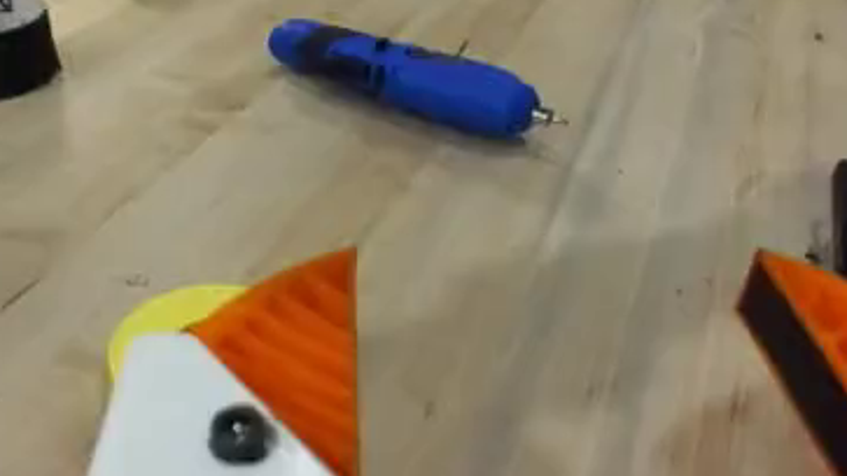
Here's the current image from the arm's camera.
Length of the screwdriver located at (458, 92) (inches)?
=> about 8.4 inches
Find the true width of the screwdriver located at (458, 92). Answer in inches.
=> about 1.7 inches
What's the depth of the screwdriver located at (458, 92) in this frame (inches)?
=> about 21.8 inches
